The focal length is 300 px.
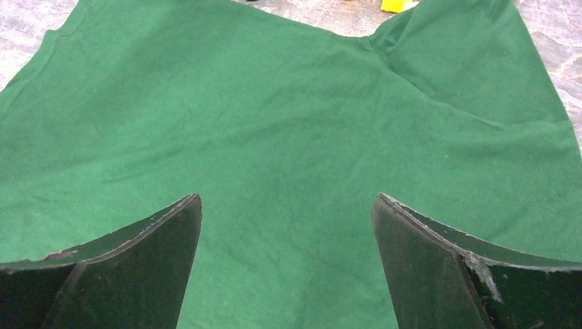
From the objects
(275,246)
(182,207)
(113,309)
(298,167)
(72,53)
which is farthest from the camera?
(72,53)

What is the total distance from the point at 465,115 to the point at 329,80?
14.4 cm

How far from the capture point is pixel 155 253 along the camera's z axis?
9.7cm

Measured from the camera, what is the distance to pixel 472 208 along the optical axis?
27.5 centimetres

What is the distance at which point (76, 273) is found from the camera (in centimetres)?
6.1

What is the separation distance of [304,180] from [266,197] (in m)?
0.04

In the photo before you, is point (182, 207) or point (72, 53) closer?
point (182, 207)

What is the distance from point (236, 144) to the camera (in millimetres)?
316

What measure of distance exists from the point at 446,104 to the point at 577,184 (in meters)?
0.14

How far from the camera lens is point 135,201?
305mm

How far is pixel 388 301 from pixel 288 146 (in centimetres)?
17.1

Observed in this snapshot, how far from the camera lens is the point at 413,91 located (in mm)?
310

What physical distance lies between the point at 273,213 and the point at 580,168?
0.30 m

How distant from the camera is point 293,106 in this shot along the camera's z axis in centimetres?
32.6

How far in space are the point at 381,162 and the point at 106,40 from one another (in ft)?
1.21

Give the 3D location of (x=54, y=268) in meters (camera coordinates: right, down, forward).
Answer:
(-0.046, 0.020, 0.057)

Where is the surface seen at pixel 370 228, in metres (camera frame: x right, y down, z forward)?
(0.074, 0.060, 0.277)

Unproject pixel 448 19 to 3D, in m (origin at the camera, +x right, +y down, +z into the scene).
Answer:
(0.161, -0.148, 0.304)

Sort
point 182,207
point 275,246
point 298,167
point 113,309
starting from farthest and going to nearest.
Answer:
point 298,167 > point 275,246 > point 182,207 > point 113,309

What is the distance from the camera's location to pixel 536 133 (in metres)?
0.30

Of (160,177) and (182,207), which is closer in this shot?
(182,207)

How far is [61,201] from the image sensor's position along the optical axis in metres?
0.31

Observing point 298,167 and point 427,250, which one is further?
point 298,167
